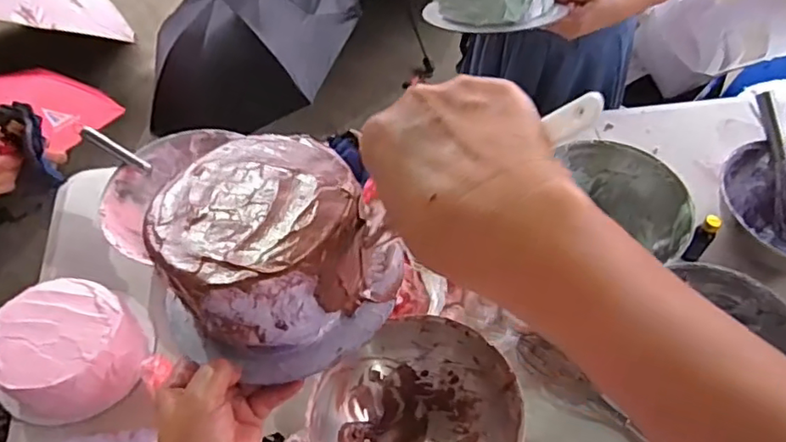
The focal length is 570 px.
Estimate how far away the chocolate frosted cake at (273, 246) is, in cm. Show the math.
Edges: (146, 252), (404, 252)
Actual span ~ 19.9 cm
Apparent span = 404 - 146 = 258 px
Depth = focal length * actual span / apparent span = 570 * 19.9 / 258 = 44.0 cm
